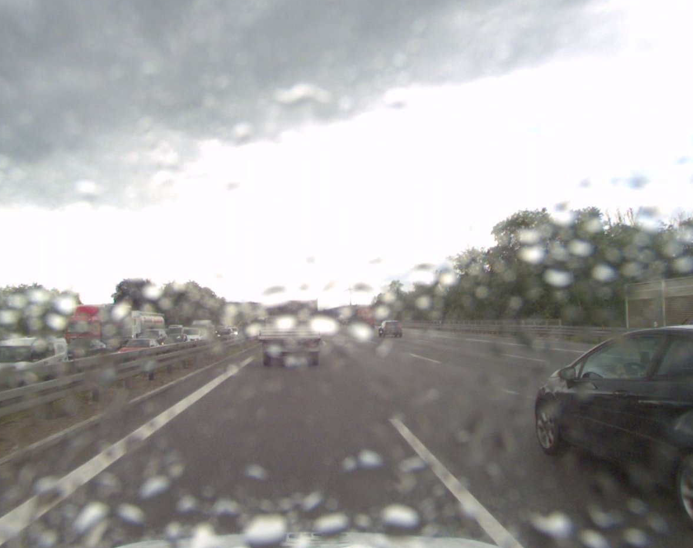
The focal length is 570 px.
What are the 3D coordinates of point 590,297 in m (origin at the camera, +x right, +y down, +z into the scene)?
(30.12, 3.17, 74.79)

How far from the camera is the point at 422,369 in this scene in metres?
17.3

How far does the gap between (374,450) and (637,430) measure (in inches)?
111

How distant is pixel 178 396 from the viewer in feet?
37.2

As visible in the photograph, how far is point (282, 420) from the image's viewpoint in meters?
8.41

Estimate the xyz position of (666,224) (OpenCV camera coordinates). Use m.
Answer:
(37.26, -5.51, 72.00)

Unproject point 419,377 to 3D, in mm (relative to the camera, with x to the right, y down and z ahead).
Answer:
(1798, 2681, 14834)

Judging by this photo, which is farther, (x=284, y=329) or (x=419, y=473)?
(x=284, y=329)

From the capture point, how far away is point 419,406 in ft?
32.6

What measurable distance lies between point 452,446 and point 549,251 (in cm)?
7443

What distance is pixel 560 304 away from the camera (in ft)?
232

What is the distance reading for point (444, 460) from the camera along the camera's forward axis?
19.9ft

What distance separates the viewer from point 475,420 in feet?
27.8

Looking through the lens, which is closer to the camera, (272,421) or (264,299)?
(272,421)

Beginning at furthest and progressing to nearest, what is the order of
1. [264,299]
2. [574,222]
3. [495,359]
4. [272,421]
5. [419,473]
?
[574,222], [495,359], [264,299], [272,421], [419,473]

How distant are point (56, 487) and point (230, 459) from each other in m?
1.82

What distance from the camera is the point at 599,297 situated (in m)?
72.9

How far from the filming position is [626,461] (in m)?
4.95

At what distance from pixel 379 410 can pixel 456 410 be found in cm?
126

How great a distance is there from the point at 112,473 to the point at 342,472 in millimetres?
2371

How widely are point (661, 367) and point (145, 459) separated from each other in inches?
199

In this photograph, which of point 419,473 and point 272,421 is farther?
point 272,421

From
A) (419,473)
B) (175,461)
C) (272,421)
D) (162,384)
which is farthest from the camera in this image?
(162,384)
